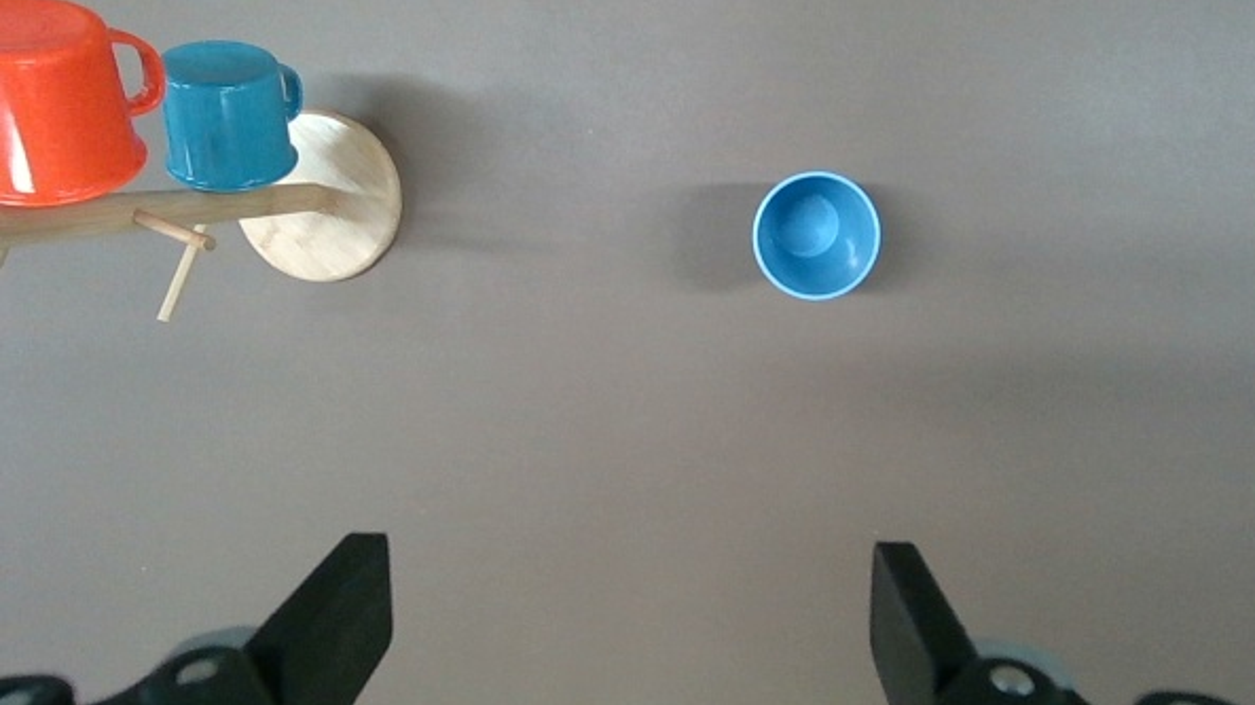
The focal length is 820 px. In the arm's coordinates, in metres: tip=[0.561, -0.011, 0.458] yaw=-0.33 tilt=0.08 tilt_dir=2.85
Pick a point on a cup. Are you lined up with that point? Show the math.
Cup: at (73, 147)
Spot straight below the gripper: (720, 304)
Offset right in the image ≈ -0.267 m
Offset up in the image ≈ 0.105 m
Image right, in the arm's axes = (cos(yaw), sin(yaw)) = (cos(-0.33), sin(-0.33)) = (0.946, -0.324)
Image up, in the arm's axes = (-sin(yaw), cos(yaw)) = (0.324, 0.946)
Move = offset right × image right + offset up × image up = -0.267 × (0.946, -0.324) + 0.105 × (0.324, 0.946) = (-0.219, 0.186) m
New position = tip + move = (0.561, -0.011) + (-0.219, 0.186) = (0.342, 0.175) m
Distance to move = √((-0.219)² + 0.186²) = 0.287 m
Lined up (within 0.02 m)? 0.287 ≥ 0.02, so no
